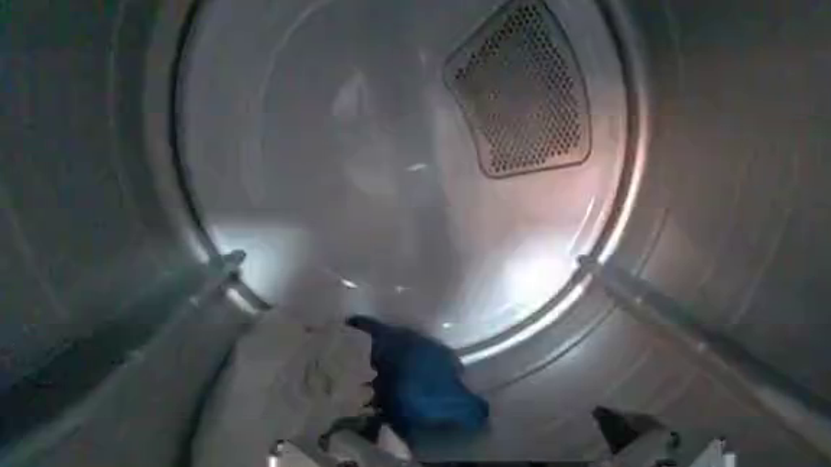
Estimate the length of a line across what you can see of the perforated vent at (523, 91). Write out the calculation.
Real size ≈ 1.4 cm
Edges: (464, 116), (579, 68)
Size in the image = √((579 - 464)² + (116 - 68)²) = 125 px
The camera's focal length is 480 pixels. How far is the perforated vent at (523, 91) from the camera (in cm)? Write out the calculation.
Distance from the camera = focal length · real size / size in the image = 480 · 1.4 / 125 = 5.4 cm
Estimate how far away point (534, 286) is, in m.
0.06
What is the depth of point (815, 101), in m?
0.04
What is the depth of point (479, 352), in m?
0.06
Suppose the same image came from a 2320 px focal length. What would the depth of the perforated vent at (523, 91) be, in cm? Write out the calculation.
Distance from the camera = focal length · real size / size in the image = 2320 · 1.4 / 125 = 26.0 cm
